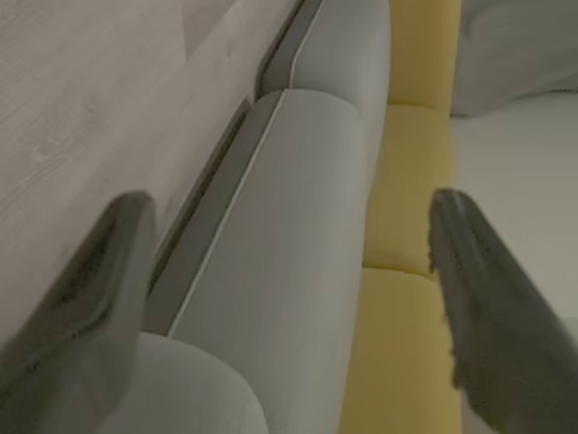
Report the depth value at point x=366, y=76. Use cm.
206.2 centimeters
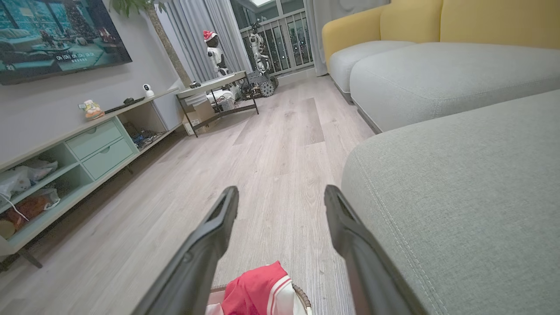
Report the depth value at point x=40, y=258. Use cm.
114.3 centimeters
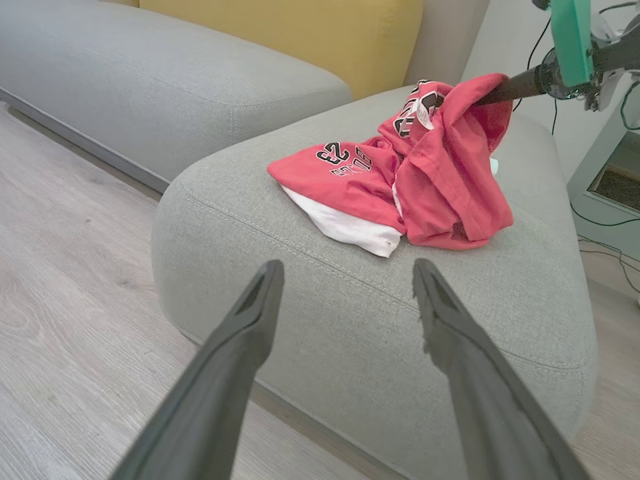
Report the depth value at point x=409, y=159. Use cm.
32.0 centimeters
